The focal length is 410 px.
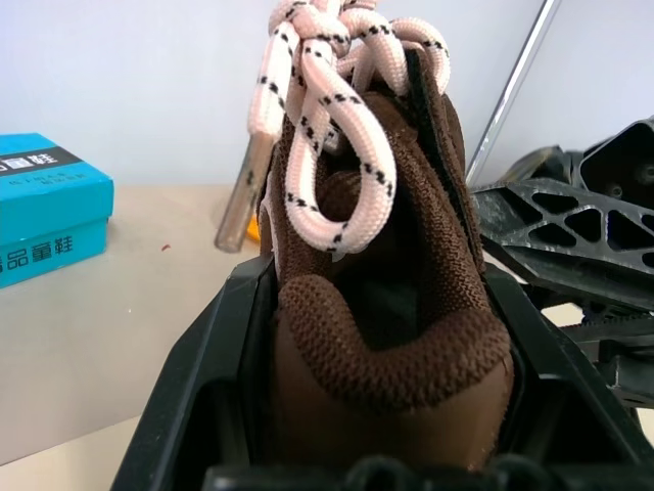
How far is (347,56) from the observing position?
8.0cm

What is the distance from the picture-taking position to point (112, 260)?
43.4 cm

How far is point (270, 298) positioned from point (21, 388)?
12.18 inches

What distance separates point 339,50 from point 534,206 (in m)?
0.057

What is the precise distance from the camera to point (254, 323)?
66 millimetres

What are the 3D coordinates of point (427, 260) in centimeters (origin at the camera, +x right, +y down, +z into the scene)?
(1.6, 0.2, 6.6)

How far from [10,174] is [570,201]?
429 mm

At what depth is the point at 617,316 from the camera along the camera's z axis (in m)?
0.098

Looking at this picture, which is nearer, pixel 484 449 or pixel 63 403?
pixel 484 449

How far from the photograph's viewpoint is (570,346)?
6.6 cm

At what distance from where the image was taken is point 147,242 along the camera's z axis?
476 millimetres

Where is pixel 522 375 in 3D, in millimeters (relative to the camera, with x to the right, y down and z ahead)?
(30, 20, 62)

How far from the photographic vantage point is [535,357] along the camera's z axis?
0.063 m

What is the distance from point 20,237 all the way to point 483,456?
1.339 ft

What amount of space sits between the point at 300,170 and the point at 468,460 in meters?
0.052

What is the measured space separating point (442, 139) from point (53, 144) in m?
0.478

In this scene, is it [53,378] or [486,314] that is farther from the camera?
[53,378]

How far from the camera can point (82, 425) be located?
273 mm

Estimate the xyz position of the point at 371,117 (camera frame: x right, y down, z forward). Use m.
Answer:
(0.007, -0.019, 0.061)

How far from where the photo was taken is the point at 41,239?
36.7 cm

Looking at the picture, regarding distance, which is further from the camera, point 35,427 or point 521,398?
point 35,427
